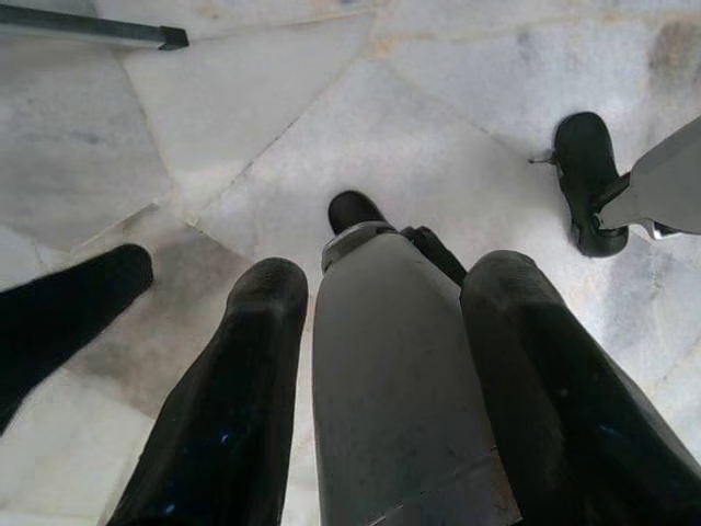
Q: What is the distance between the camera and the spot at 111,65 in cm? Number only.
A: 54.2
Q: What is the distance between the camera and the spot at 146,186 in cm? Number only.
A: 57.7
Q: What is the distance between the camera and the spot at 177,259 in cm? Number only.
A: 59.8
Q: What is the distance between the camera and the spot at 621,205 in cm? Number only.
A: 46.2
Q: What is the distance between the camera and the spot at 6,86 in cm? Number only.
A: 54.9
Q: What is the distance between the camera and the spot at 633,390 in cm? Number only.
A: 6.1
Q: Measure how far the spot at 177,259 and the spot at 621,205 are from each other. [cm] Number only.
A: 54.6
